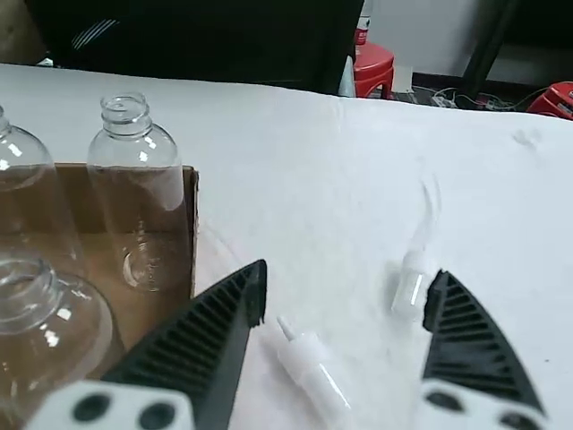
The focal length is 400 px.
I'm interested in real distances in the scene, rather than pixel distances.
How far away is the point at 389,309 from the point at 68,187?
0.199m

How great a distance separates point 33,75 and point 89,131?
0.368 ft

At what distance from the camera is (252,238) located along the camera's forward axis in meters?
0.269

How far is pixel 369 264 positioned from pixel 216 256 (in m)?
0.100

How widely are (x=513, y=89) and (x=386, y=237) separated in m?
2.057

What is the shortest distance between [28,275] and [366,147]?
0.301 m

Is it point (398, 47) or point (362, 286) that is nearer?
point (362, 286)

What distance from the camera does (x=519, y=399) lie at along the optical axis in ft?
0.248

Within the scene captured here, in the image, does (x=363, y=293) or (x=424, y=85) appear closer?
(x=363, y=293)

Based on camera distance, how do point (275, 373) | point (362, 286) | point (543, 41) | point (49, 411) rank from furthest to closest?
point (543, 41) > point (362, 286) > point (275, 373) > point (49, 411)

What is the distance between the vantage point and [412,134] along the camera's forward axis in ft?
1.277

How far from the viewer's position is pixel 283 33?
51.4cm

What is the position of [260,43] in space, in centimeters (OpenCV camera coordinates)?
(-4.5, -22.2, 52.3)

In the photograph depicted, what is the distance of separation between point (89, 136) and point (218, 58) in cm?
26.3

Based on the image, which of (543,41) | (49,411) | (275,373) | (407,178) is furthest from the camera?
(543,41)

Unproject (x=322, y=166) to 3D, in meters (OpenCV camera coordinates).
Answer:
(0.023, -0.041, 0.336)

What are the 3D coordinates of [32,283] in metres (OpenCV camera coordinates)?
(-0.067, 0.018, 0.104)

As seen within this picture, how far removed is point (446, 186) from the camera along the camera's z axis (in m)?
0.337

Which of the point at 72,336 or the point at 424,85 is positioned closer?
the point at 72,336

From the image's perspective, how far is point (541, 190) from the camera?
35.0cm

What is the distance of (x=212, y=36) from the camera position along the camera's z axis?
51.1 cm

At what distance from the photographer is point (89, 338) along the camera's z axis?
120 millimetres

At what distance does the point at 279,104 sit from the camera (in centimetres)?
39.7
